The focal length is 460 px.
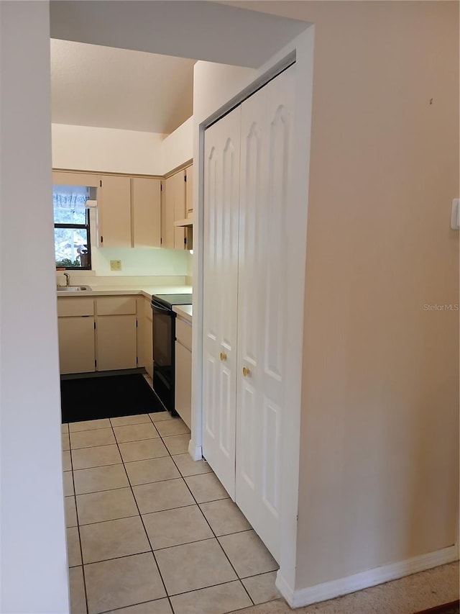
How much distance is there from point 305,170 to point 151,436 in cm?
231

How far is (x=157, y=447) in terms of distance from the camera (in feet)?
10.1

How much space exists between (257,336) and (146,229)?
2.94m

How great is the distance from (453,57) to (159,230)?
3423 mm

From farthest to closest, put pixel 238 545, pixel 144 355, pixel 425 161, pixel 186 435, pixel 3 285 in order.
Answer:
pixel 144 355, pixel 186 435, pixel 238 545, pixel 425 161, pixel 3 285

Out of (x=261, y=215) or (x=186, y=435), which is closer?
(x=261, y=215)

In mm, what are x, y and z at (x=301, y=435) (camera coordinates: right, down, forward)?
(262, 471, 1692)

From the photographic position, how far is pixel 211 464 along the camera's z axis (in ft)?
9.04

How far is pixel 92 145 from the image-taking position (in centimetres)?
443

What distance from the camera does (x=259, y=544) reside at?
2.13 meters

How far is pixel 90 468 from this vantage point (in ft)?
9.20

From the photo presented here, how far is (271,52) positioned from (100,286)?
3.60 metres

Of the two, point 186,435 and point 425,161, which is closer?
point 425,161

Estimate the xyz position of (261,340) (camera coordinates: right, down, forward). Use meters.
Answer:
(0.14, 0.15, 2.03)

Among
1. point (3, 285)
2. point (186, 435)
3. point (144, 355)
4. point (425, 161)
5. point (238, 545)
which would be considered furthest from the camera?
point (144, 355)

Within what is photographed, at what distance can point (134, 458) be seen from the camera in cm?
292

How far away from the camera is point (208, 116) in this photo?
2.51 m

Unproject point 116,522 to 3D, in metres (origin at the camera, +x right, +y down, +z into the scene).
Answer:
(-0.56, 1.06, 2.28)

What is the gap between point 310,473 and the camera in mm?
1723

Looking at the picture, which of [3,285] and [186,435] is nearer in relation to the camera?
[3,285]

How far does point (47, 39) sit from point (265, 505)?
1.94 m

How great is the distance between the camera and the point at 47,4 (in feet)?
4.20

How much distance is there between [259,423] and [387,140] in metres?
1.28
